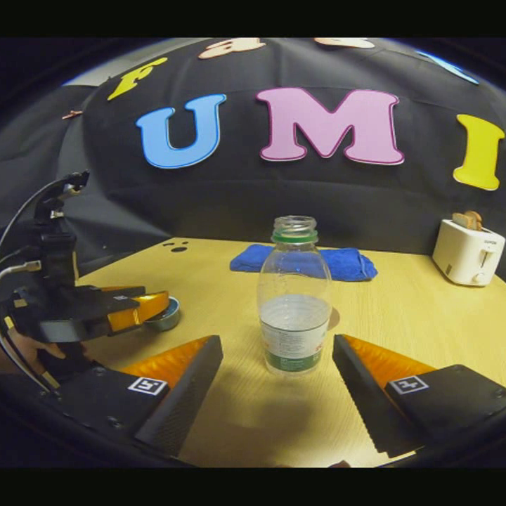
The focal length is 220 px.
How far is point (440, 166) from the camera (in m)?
0.458
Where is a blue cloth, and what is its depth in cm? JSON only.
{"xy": [352, 268], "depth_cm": 55.6}
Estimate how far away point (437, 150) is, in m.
0.432
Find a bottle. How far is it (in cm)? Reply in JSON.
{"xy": [293, 283], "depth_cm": 18.5}
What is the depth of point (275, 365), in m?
0.245
